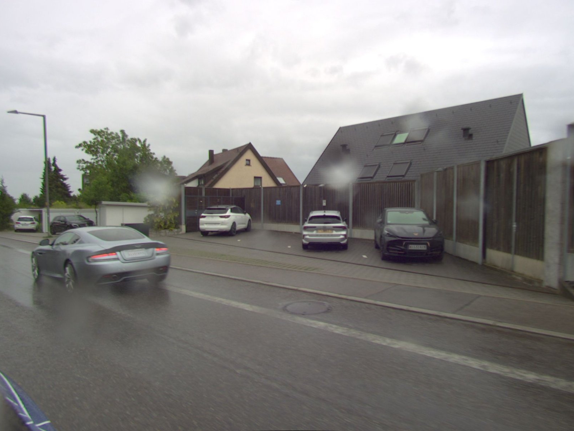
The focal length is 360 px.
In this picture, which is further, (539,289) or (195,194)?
(195,194)

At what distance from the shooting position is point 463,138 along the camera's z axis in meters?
24.2

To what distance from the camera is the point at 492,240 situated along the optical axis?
9696mm

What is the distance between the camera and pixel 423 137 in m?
26.7

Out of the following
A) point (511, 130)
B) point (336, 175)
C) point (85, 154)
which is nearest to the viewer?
point (511, 130)

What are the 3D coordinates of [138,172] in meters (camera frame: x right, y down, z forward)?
(-13.76, -3.89, 33.62)

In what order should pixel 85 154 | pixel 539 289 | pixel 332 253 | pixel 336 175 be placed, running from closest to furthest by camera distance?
pixel 539 289
pixel 332 253
pixel 336 175
pixel 85 154

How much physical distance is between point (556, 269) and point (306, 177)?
2570cm

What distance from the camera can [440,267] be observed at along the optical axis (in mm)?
9943

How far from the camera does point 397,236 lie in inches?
415

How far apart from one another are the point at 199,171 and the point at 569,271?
146 ft

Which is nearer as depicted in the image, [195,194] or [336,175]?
[195,194]

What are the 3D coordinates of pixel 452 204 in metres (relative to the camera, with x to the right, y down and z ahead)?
(5.63, -0.38, 12.00)

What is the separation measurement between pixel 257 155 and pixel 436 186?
28122 mm

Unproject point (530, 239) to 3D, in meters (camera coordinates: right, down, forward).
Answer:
(5.60, 0.53, 8.07)

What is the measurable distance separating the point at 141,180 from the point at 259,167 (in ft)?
39.9

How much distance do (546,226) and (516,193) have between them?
134cm

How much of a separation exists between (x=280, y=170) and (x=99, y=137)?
2211cm

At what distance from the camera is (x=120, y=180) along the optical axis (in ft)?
109

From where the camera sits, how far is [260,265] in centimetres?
987

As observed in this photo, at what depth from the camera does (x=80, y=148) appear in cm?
4363

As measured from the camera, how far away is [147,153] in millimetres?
47885

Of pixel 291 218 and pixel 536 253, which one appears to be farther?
pixel 291 218
